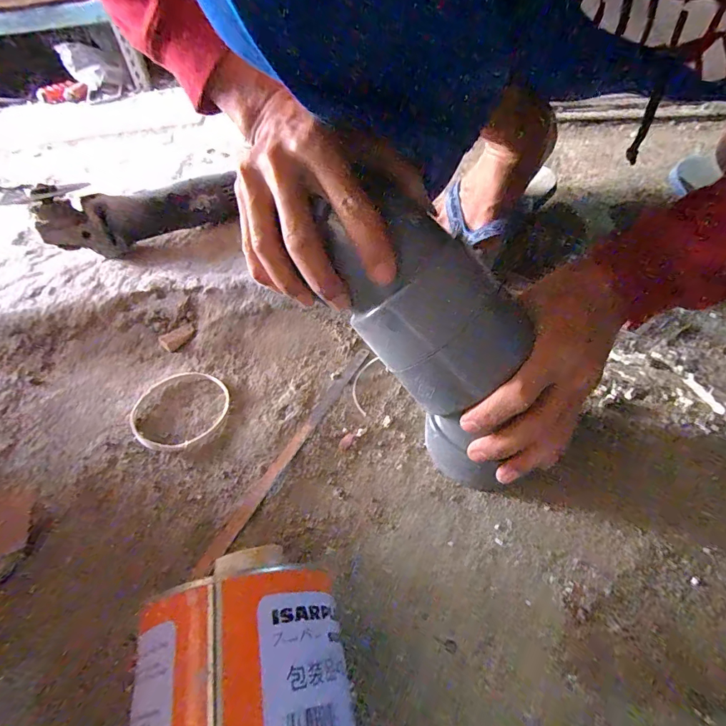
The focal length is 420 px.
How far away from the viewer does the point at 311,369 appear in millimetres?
425

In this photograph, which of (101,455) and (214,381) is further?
(214,381)

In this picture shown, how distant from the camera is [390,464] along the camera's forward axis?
346mm

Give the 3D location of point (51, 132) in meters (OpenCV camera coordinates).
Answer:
(-0.830, -0.614, 1.109)

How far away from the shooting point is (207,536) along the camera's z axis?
0.310 m

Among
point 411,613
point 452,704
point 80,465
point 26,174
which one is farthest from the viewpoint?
point 26,174

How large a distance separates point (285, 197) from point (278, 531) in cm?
23.1

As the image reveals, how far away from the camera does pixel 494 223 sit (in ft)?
1.439

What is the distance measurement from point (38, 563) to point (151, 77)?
1274 mm

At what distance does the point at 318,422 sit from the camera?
37.5 centimetres

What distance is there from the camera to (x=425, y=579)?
28.1 cm

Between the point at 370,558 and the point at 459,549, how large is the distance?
0.063 meters

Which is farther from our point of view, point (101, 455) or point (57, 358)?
point (57, 358)

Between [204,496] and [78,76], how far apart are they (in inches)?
52.16

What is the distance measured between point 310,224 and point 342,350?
20.8cm

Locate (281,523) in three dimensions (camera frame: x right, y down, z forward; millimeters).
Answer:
(-61, 121, 312)

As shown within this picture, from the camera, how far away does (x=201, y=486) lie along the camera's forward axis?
1.123ft

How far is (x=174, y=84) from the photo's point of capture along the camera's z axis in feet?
3.760

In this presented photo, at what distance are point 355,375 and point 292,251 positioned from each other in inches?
7.54

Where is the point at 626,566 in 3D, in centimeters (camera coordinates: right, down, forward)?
(17.6, 13.7, 27.9)

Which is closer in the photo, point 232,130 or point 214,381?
point 214,381

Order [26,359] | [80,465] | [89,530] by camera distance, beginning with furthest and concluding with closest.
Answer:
[26,359], [80,465], [89,530]

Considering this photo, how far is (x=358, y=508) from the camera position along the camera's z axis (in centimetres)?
31.8
